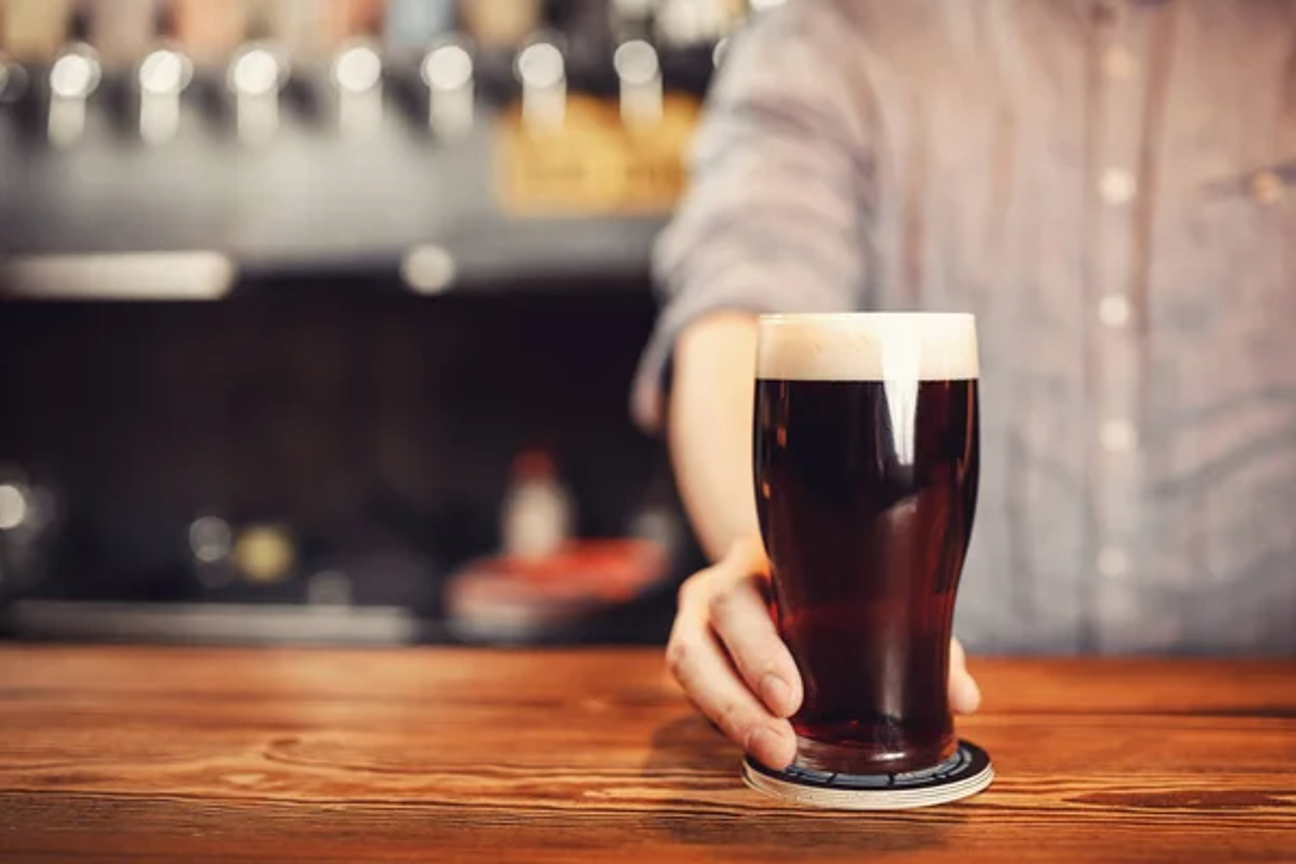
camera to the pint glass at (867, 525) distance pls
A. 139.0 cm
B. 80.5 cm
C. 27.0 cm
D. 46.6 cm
B.
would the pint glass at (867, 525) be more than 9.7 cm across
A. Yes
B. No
B.
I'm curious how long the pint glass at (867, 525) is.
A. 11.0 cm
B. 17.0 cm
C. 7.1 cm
B.
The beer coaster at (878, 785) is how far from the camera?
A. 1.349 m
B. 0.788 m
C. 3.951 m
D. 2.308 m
B.
